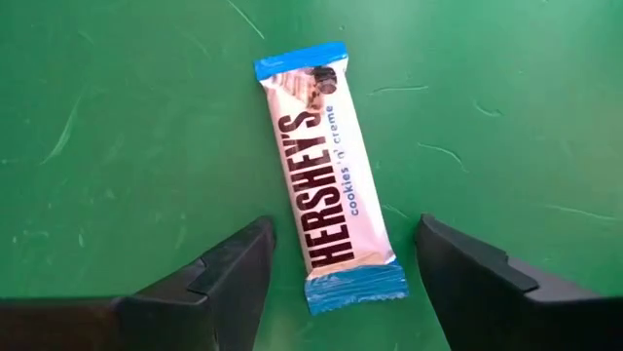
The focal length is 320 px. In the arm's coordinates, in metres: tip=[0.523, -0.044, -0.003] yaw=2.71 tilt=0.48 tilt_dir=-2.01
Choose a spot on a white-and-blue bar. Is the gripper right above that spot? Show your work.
White-and-blue bar: at (328, 175)
Going straight down, the gripper lands at: (348, 230)
Error right in the image ≈ -0.008 m
Error up in the image ≈ 0.016 m
Image right, in the arm's axes = (cos(yaw), sin(yaw)) = (cos(2.71), sin(2.71)) = (-0.908, 0.418)
Image up, in the arm's axes = (-sin(yaw), cos(yaw)) = (-0.418, -0.908)
Move = error right * image right + error up * image up = -0.008 * (-0.908, 0.418) + 0.016 * (-0.418, -0.908) = (0.001, -0.018) m
Target = tip + move = (0.523, -0.044) + (0.001, -0.018) = (0.524, -0.062) m
Distance to move = sqrt(0.001^2 + (-0.018)^2) = 0.018 m
Lined up (within 0.02 m)? 0.018 < 0.02, so yes
